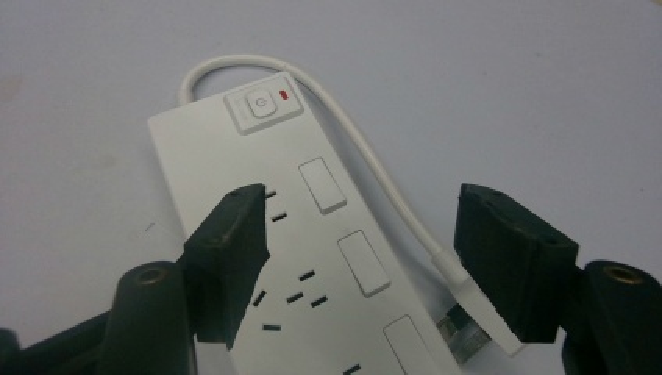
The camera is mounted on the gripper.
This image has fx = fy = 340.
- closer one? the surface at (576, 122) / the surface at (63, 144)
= surface at (63, 144)
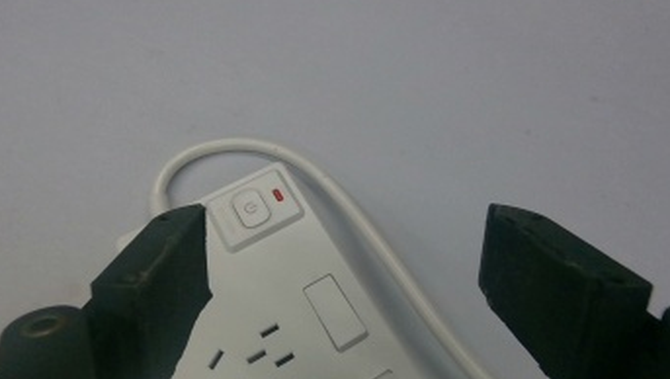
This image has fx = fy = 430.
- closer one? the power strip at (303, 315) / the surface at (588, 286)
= surface at (588, 286)
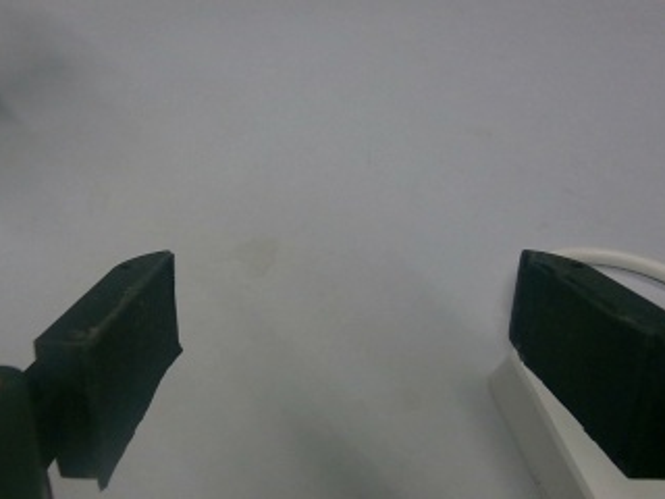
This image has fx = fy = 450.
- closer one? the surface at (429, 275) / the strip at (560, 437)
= strip at (560, 437)
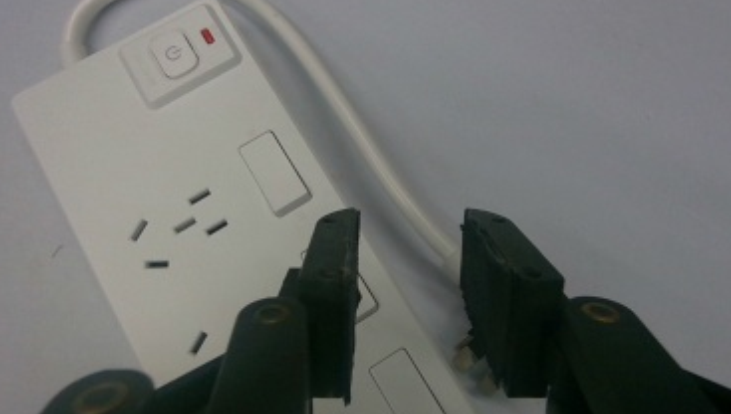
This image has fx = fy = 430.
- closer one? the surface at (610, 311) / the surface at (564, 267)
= surface at (610, 311)
